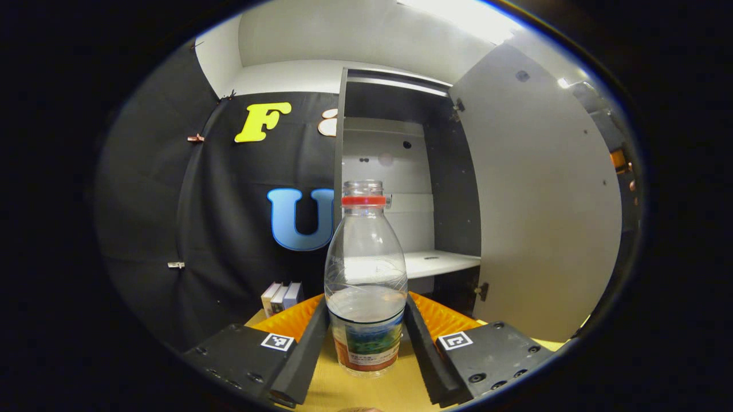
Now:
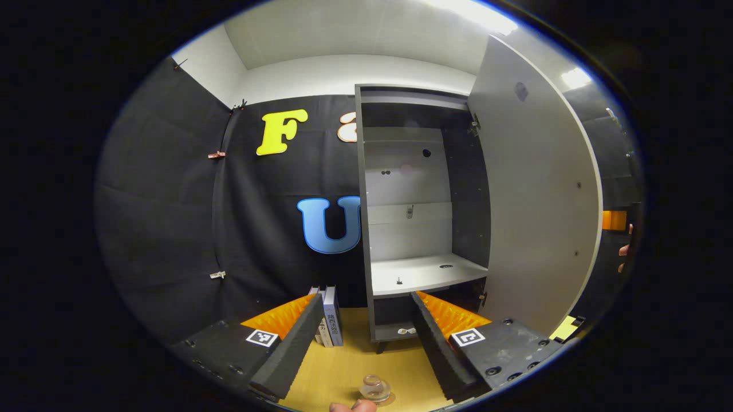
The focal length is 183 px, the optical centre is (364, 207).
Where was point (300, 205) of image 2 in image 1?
[271, 194]
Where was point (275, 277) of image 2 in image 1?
[236, 272]
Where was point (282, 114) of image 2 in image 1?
[266, 106]
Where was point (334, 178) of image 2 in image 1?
[309, 169]
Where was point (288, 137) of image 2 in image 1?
[269, 127]
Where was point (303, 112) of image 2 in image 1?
[287, 105]
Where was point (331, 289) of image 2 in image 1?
[295, 286]
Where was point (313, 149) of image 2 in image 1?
[291, 140]
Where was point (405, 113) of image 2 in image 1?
[387, 100]
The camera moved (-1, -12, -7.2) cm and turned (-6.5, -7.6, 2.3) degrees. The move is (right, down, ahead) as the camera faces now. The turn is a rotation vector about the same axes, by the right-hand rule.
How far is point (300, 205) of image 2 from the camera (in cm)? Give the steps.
In image 1: (271, 194)
Lens distortion: too large to triangulate
Depth by eye ≈ 82.6 cm
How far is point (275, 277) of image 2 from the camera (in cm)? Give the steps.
In image 1: (236, 272)
Lens distortion: too large to triangulate
Depth by eye ≈ 80.3 cm
